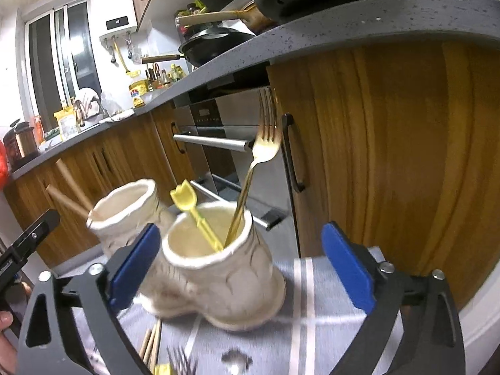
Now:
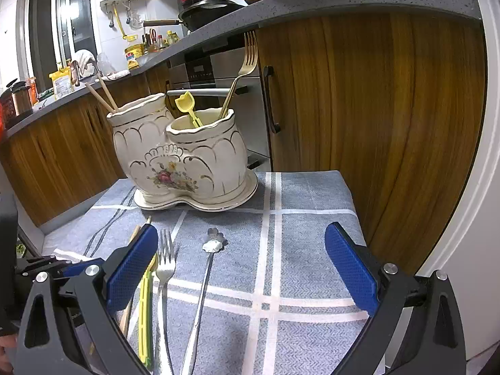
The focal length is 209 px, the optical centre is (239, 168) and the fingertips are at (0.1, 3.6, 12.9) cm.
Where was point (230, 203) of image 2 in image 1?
[253, 320]
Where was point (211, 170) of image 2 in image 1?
[228, 301]
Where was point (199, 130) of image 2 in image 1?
[206, 266]
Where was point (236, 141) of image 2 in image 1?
[257, 259]
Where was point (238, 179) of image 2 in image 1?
[262, 299]
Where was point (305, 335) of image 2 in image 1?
out of view
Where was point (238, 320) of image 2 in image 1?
out of view
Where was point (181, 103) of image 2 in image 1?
[179, 198]
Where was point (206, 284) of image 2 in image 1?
out of view
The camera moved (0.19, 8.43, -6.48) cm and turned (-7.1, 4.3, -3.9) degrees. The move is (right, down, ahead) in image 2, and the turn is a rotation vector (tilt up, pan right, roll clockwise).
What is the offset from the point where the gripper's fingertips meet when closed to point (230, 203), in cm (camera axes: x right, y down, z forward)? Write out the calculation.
In image 1: (253, 320)
Lens distortion: too large to triangulate
Depth by eye ≈ 24.3 cm
Right of the camera = (x - centre x) * depth / focal length = (230 - 239) * 24.3 / 209 = -1.0 cm
Down from the camera = (y - centre y) * depth / focal length = (203 - 168) * 24.3 / 209 = 4.1 cm
Offset = (right, down, depth) - fingertips = (-1.0, 4.1, 24.3) - (0.1, 3.6, 12.9) = (-1.1, 0.5, 11.4) cm
Between the fingers? no
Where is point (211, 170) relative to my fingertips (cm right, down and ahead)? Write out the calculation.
In image 1: (228, 301)
Lens distortion: too large to triangulate
Depth by eye ≈ 21.6 cm
Right of the camera = (x - centre x) * depth / focal length = (211 - 239) * 21.6 / 209 = -2.9 cm
Down from the camera = (y - centre y) * depth / focal length = (170 - 168) * 21.6 / 209 = 0.2 cm
Offset = (right, down, depth) - fingertips = (-2.9, 0.2, 21.6) - (0.1, 3.6, 12.9) = (-3.0, -3.4, 8.7) cm
Between the fingers? no
